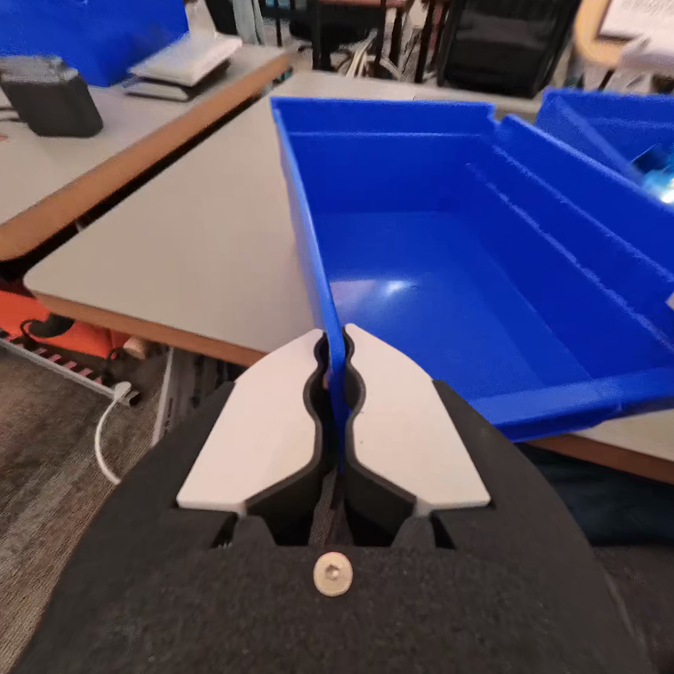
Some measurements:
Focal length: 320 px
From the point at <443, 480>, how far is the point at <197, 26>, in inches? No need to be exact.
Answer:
Around 55 in, point to point.
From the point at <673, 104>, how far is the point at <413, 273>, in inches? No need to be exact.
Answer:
Around 15 in, point to point.
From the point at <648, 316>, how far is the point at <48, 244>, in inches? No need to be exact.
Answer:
Around 22 in, point to point.
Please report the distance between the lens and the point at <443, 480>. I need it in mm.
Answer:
Estimated at 65 mm.
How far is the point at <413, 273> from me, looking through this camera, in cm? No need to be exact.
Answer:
Somewhere near 29 cm.
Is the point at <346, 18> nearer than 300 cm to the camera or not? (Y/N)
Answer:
Y
